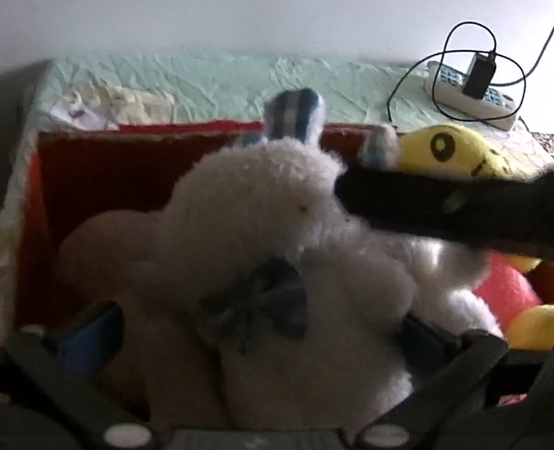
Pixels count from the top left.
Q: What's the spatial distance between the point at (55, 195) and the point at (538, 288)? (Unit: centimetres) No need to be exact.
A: Straight line: 30 cm.
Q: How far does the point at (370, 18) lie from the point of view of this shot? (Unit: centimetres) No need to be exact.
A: The camera is 66 cm from the point at (370, 18).
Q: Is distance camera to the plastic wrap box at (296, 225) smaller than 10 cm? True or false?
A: I can't tell, because I don't see any plastic wrap box.
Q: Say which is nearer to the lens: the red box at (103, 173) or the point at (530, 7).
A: Pretty sure it's the red box at (103, 173).
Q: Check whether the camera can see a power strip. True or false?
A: true
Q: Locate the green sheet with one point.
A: (221, 84)
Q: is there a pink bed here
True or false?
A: false
